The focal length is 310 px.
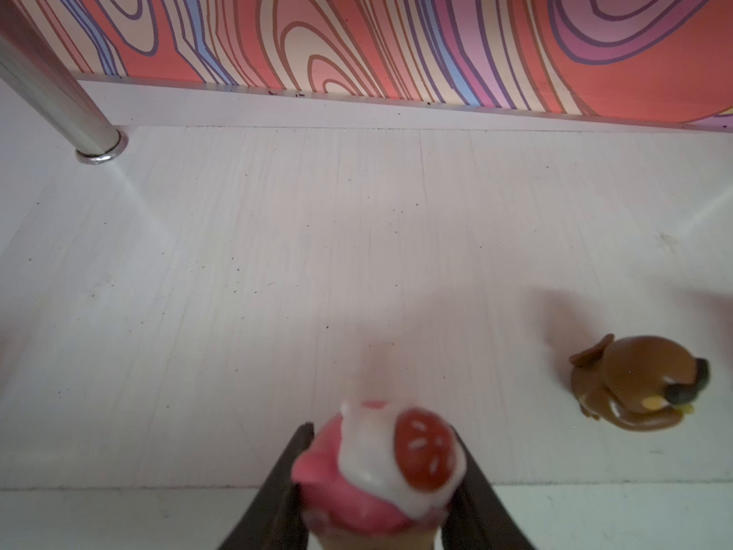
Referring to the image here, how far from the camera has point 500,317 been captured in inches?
6.07

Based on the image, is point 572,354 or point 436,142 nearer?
point 572,354

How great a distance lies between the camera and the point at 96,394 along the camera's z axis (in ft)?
0.449

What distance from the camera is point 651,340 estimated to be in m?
0.107

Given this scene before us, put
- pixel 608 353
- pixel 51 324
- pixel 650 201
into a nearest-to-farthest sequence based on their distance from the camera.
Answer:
pixel 608 353 < pixel 51 324 < pixel 650 201

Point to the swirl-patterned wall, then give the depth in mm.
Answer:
(407, 44), 320 mm

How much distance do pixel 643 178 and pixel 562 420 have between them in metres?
0.167

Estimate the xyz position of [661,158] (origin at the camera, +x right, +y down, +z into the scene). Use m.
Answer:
(0.204, -0.075, 0.207)

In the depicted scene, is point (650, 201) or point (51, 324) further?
point (650, 201)

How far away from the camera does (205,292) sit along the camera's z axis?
15.9 cm

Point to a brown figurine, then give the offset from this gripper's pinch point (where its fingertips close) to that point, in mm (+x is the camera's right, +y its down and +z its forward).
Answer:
(634, 386), offset (92, -12, 10)

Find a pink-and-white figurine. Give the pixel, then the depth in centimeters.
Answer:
[359,496], 5.9 centimeters

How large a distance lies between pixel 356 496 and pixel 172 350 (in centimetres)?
12.3

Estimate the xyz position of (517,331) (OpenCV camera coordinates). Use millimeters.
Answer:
(75, 26, 151)

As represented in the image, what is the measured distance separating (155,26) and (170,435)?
39.8cm

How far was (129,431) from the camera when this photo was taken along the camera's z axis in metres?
0.131

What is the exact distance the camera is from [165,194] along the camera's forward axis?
0.614 feet

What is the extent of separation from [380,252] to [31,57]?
0.651ft

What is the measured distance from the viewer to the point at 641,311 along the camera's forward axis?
0.156 meters

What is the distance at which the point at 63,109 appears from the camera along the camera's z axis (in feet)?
0.570
